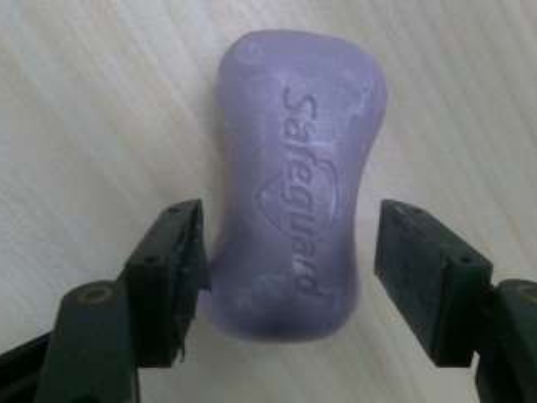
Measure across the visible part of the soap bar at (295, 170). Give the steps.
Actual size ≈ 9.0 cm
Endpoints: (283, 341), (305, 32)
Size in the image = √((305 − 283)² + (341 − 32)²) = 310 px
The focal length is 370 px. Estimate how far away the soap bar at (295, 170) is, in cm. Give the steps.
Distance from the camera = focal length × actual size / size in the image = 370 × 9.0 / 310 = 10.7 cm
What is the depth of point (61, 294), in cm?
12.7
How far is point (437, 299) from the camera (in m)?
0.073
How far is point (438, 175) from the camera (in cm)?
14.4
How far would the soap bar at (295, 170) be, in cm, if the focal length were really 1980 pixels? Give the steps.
Distance from the camera = focal length × actual size / size in the image = 1980 × 9.0 / 310 = 57.5 cm
